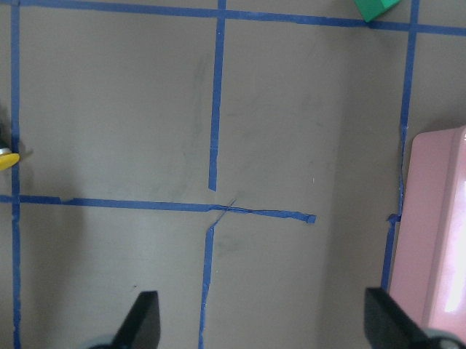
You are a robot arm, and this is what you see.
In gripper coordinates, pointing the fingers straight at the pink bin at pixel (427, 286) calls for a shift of 19.7 cm right and 8.5 cm down.
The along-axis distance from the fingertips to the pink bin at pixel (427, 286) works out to 20.1 cm.
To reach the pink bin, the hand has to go right.
